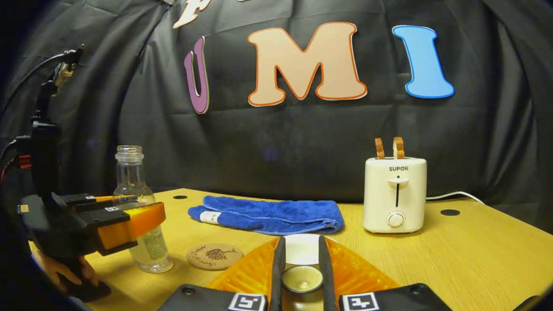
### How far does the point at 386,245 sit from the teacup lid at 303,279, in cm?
29.8 cm

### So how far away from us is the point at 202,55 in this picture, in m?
0.657 m

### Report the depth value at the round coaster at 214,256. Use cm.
29.6 cm

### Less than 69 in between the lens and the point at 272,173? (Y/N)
Y

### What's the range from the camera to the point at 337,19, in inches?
22.0 in

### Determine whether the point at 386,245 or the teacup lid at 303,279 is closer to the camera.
the teacup lid at 303,279

